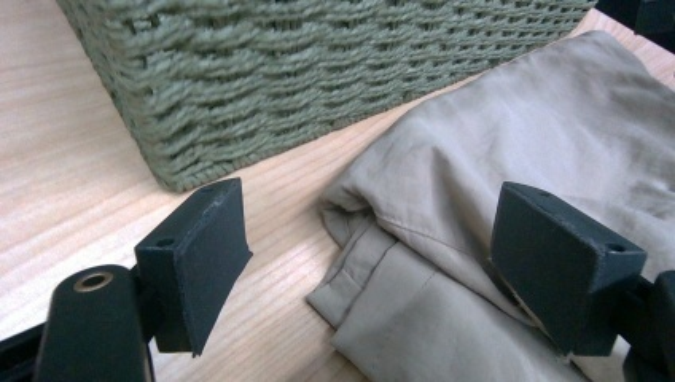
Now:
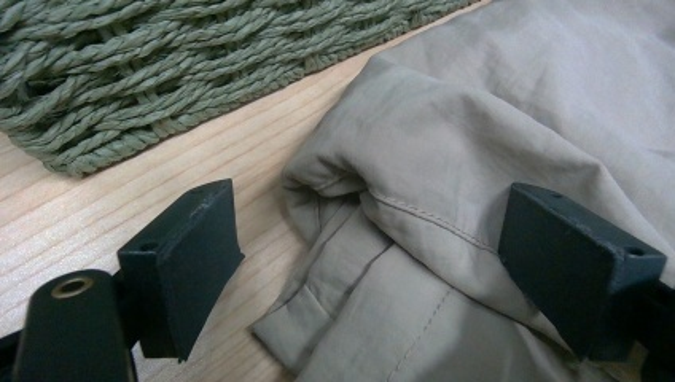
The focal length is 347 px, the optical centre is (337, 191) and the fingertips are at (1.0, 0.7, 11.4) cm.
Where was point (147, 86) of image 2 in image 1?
[238, 134]
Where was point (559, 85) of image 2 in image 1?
[505, 148]
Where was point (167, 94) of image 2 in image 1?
[248, 139]
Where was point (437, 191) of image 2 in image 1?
[418, 211]
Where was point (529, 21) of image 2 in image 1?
[485, 105]
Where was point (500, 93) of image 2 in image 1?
[468, 150]
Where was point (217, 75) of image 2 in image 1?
[280, 128]
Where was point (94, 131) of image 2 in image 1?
[198, 160]
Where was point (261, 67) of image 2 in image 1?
[307, 125]
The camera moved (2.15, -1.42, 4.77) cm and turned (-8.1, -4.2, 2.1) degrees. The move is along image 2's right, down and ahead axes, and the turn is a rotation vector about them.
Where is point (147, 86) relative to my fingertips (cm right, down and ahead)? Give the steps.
In image 1: (238, 134)
Lens distortion: small
With the camera's turn undone = (238, 134) rotated by (8.1, 4.2, -2.1) degrees = (259, 87)
Shift in x = 259 − 147 = 112 px
Pixels from centre = 259 − 337 = -78 px
Depth = (focal length × move right − pixels from centre × move ahead) / shift = (347 × 2.15 − (-78) × 4.77) / 112 = (746.05 − (-372.06)) / 112 = 1118.11 / 112 = 10.0 cm
Right of the camera = (x − centre x) × depth / focal length = (147 − 337) × 10.0 / 347 = -5.5 cm
Down from the camera = (y − centre y) × depth / focal length = (86 − 191) × 10.0 / 347 = -3.0 cm
Offset = (right, down, depth) − fingertips = (-5.5, -3.0, 10.0) − (1.0, 0.7, 11.4) = (-6.5, -3.7, -1.4) cm
Is that point where the fingertips would close? no
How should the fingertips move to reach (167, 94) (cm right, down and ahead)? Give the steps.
In image 1: (248, 139)
Lens distortion: small
With the camera's turn undone = (248, 139) rotated by (8.1, 4.2, -2.1) degrees = (270, 92)
Shift in x = 270 − 167 = 103 px
Pixels from centre = 270 − 337 = -67 px
Depth = (focal length × move right − pixels from centre × move ahead) / shift = (347 × 2.15 − (-67) × 4.77) / 103 = (746.05 − (-319.59)) / 103 = 1065.64 / 103 = 10.3 cm
Right of the camera = (x − centre x) × depth / focal length = (167 − 337) × 10.3 / 347 = -5.0 cm
Down from the camera = (y − centre y) × depth / focal length = (94 − 191) × 10.3 / 347 = -2.9 cm
Offset = (right, down, depth) − fingertips = (-5.0, -2.9, 10.3) − (1.0, 0.7, 11.4) = (-6.0, -3.6, -1.1) cm
Is that point where the fingertips would close? no
